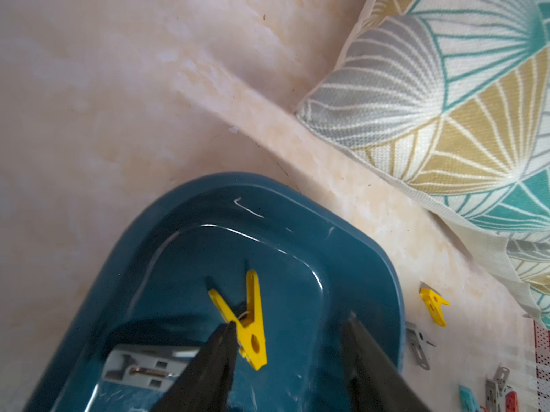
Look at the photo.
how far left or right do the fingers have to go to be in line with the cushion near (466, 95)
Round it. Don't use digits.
Right nine centimetres.
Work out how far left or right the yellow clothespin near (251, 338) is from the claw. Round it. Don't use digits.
Left two centimetres.
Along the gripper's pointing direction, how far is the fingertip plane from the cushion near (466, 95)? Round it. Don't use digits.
Six centimetres.
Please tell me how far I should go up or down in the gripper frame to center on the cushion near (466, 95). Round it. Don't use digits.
Up eight centimetres.
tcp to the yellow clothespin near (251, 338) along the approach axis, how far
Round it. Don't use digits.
Three centimetres.
